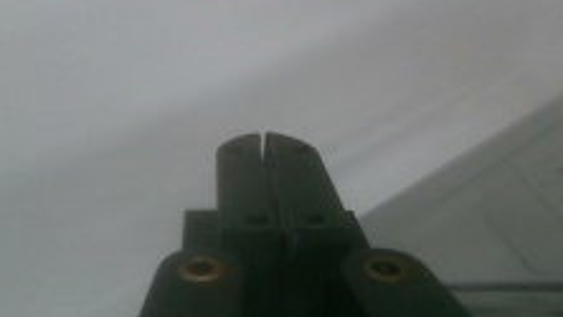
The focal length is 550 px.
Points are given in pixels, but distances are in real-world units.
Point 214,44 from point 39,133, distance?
8.3 centimetres
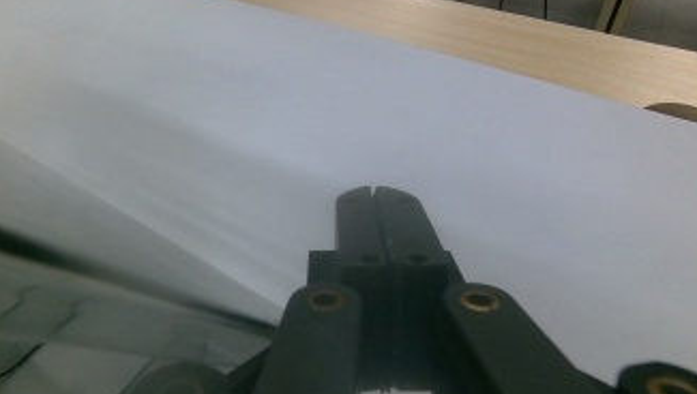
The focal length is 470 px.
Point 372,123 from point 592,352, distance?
14.5 centimetres
